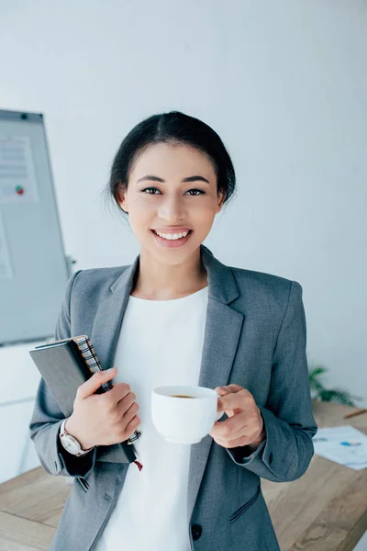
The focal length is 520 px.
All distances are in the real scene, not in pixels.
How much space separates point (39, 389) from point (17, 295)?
4.35 ft

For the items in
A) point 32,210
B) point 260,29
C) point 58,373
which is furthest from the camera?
point 260,29

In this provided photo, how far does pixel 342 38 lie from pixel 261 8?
526 millimetres

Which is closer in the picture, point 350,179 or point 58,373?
point 58,373

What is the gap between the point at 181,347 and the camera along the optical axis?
917mm

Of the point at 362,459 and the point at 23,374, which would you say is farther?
the point at 23,374

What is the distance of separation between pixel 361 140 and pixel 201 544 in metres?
2.89

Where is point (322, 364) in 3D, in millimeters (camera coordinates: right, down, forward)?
(924, 588, 3424)

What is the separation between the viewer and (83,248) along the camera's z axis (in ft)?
11.2

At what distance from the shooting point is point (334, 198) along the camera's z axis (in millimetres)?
3248

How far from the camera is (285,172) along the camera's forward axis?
3268 millimetres

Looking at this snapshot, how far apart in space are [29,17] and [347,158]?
2.15m

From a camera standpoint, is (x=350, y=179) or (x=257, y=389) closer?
(x=257, y=389)

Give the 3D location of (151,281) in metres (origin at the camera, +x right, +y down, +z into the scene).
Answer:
(-0.06, 0.01, 0.99)

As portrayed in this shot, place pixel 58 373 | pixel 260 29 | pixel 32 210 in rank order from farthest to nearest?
pixel 260 29
pixel 32 210
pixel 58 373

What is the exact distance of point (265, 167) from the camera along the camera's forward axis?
3.28m

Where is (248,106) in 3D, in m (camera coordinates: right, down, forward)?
(0.41, -1.07, 3.25)

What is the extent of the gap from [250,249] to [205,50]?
4.19 ft

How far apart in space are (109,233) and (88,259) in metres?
0.22

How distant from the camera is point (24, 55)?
10.6 ft

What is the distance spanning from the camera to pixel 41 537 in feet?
4.48

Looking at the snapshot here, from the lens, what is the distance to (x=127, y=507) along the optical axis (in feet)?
2.89

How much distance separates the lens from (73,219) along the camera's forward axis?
133 inches
